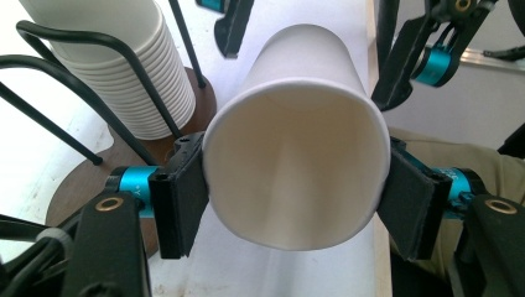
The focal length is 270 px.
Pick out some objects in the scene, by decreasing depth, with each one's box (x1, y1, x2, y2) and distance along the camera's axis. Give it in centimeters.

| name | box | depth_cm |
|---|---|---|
| black wire cup holder | [16, 21, 182, 139] | 14.5 |
| black wire cup holder | [0, 54, 157, 165] | 13.2 |

